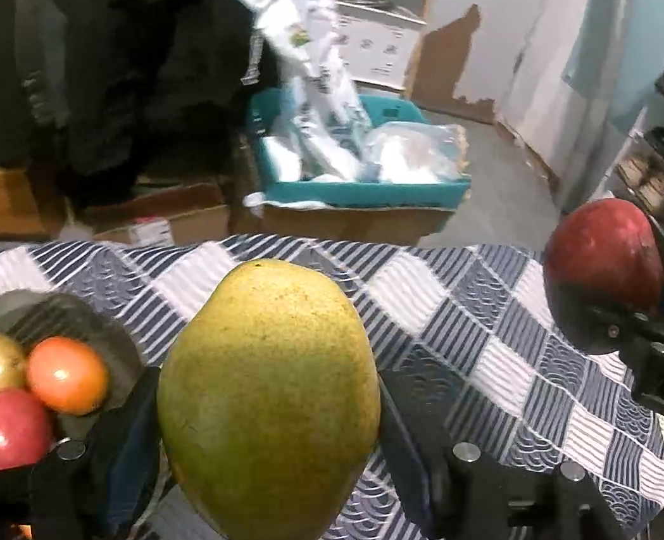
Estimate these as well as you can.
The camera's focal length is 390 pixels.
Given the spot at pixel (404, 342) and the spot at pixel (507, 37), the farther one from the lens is the spot at pixel (507, 37).
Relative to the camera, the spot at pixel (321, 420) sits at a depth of 80 mm.
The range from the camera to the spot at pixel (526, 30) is 1437 mm.
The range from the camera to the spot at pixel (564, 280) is 156 mm.
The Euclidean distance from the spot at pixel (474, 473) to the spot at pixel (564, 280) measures 123 mm.
